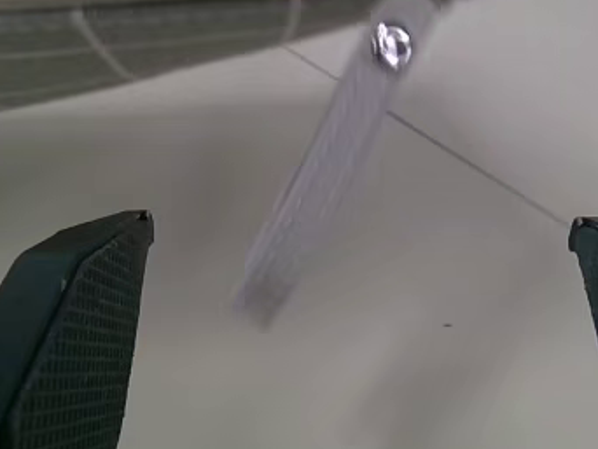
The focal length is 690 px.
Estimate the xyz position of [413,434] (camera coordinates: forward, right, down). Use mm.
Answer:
(174, 28, 52)

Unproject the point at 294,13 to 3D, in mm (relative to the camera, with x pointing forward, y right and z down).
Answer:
(138, -1, -43)

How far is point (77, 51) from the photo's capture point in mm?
140

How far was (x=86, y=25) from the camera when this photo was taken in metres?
0.13

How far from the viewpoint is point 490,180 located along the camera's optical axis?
252mm

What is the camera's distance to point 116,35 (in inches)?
5.32

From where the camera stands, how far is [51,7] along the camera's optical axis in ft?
0.40

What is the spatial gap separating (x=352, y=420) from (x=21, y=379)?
12.4 cm

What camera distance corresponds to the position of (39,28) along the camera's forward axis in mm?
129

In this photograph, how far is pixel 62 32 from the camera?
0.428 ft

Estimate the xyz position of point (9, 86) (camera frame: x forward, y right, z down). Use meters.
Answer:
(0.155, -0.066, -0.032)

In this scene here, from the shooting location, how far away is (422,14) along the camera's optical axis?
12.1 centimetres

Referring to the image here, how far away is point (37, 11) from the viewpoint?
122 millimetres
